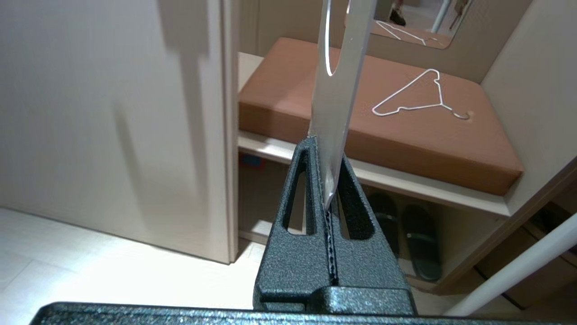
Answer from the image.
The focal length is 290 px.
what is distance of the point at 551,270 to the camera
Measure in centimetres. 83.2 centimetres
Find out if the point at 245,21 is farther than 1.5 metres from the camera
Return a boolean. false
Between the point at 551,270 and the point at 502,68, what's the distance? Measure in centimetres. 60.0 centimetres
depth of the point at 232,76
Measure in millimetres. 520 millimetres
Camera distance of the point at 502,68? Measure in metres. 0.860 metres
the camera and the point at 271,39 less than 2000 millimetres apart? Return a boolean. true
